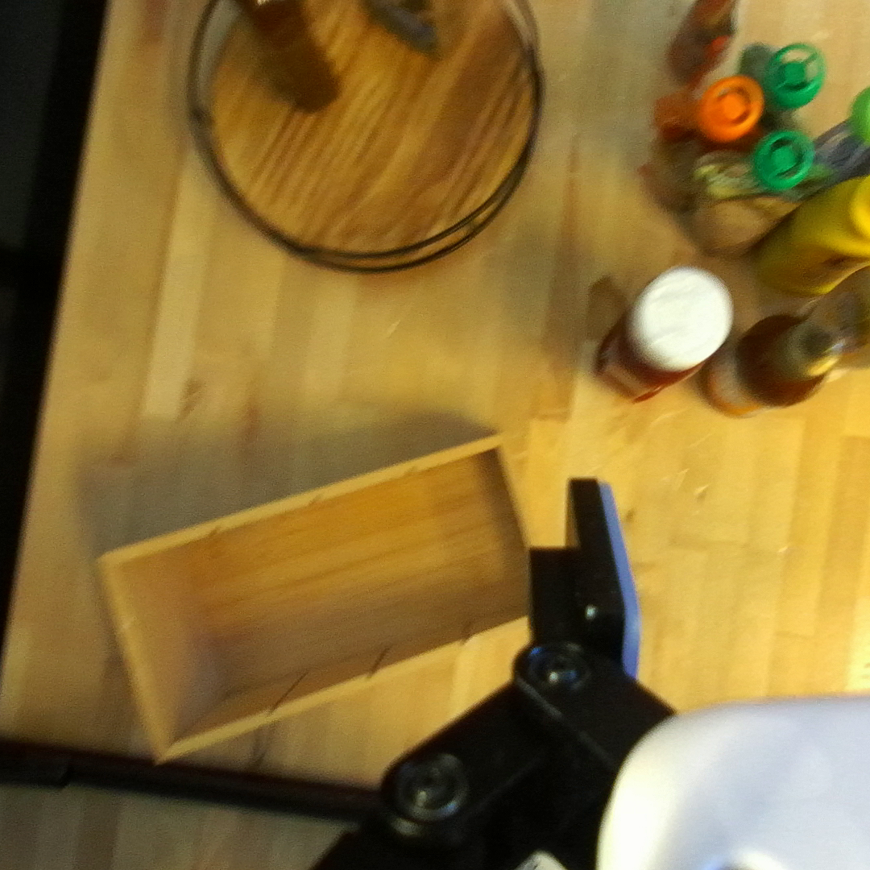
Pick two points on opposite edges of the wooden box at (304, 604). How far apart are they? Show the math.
True size ≈ 26.8 cm
Opposite edges: (125, 659), (522, 539)
Size in the image = √((522 − 125)² + (659 − 539)²) = 415 px
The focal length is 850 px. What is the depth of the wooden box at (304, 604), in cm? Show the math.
Depth = focal length × true size ÷ size in the image = 850 × 26.8 ÷ 415 = 54.9 cm
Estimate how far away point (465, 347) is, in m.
0.62
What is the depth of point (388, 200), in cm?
59.7
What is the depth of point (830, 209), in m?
0.50
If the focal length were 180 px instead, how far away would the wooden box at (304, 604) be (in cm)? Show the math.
Depth = focal length × true size ÷ size in the image = 180 × 26.8 ÷ 415 = 11.6 cm
